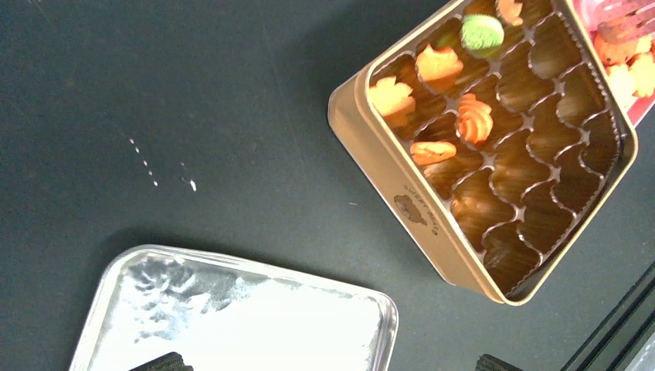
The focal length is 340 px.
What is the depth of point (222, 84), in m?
0.205
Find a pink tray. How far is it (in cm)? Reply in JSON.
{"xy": [637, 110], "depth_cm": 33.4}
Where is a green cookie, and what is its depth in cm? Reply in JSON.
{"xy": [483, 34], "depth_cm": 21.9}
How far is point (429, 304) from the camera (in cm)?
25.7
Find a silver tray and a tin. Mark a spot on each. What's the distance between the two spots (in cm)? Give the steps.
Silver tray: pixel (246, 314), depth ≈ 20.5 cm
Tin: pixel (494, 208), depth ≈ 22.5 cm
Offset across the image ≈ 17.4 cm
Depth offset = 22.5 - 20.5 = 2.0 cm
Distance = √(offset across the image² + depth offset²) = √(17.4² + 2.0²) = 17.5 cm
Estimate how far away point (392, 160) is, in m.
0.196
